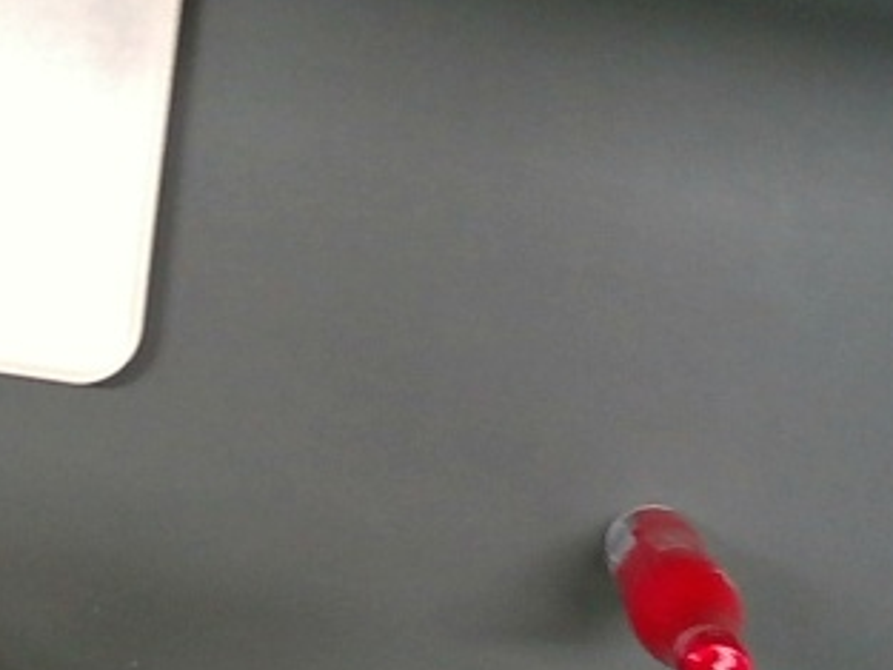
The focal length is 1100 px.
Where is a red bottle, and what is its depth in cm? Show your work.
Location: (683, 608)
Edge pixels: (636, 635), (724, 577)
Span in the image = sqrt((724 - 636)**2 + (635 - 577)**2) = 105 px
Real span ~ 4.8 cm
Depth = focal length * real span / span in the image = 1100 * 4.8 / 105 = 50.3 cm
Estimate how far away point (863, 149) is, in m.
0.600
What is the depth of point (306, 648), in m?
0.632
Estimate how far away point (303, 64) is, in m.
0.604
